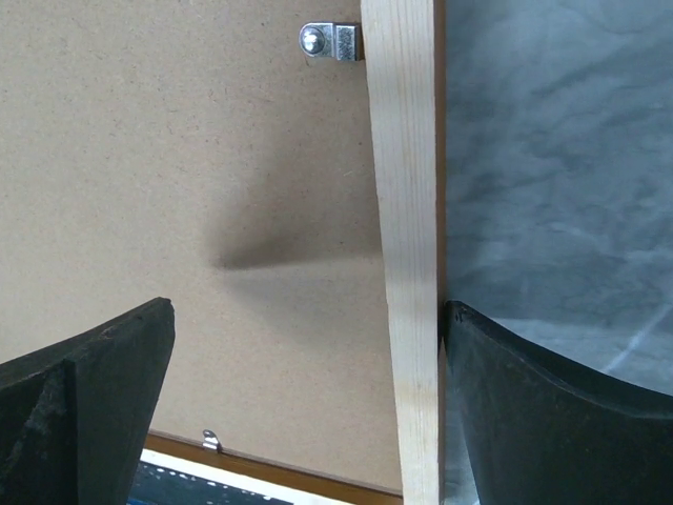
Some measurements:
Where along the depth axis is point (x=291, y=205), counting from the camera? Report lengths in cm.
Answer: ~15.0 cm
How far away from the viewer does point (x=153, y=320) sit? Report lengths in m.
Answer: ~0.129 m
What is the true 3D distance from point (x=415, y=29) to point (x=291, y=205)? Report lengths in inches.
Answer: ~2.7 in
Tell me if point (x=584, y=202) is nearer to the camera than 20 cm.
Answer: yes
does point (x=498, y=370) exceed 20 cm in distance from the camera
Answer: no
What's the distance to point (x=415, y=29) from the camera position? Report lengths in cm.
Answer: ~9.9 cm
